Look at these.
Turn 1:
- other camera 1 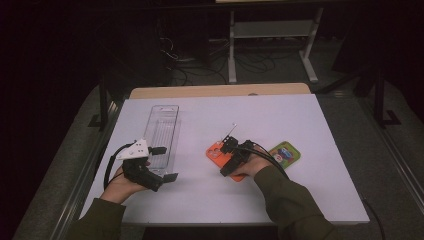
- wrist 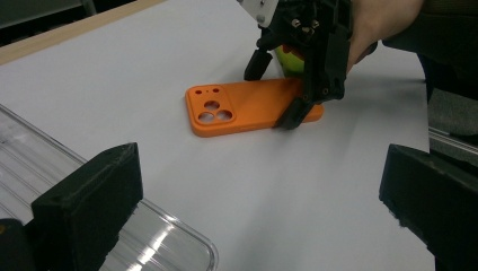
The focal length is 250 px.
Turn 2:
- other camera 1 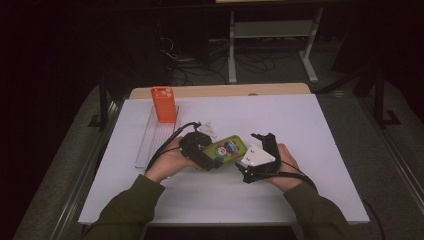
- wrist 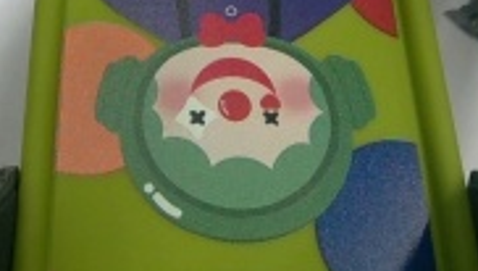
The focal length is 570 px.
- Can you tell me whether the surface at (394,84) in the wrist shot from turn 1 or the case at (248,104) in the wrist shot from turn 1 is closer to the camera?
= case at (248,104) in the wrist shot from turn 1
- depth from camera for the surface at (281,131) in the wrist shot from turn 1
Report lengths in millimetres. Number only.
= 267
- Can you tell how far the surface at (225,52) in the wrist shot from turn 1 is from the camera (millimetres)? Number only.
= 376
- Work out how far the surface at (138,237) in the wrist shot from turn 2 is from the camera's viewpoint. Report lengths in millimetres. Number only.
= 81
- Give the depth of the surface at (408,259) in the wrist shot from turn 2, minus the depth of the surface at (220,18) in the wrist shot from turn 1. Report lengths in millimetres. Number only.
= -379
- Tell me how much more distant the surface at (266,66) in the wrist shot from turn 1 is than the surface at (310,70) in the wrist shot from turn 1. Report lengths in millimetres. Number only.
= 79
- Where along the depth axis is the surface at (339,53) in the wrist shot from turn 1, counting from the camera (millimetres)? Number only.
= 215
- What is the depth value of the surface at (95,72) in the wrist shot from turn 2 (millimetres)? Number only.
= 90
